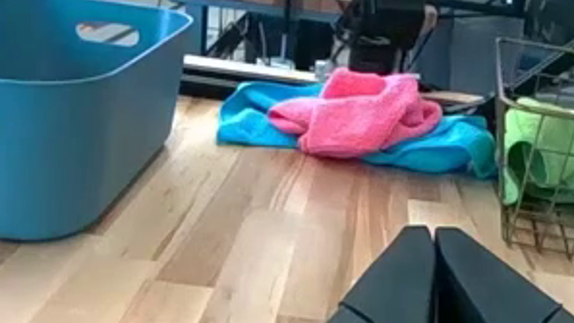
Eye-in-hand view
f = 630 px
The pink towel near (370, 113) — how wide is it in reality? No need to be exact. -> About 14 cm.
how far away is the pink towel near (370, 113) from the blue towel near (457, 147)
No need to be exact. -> About 9 cm.
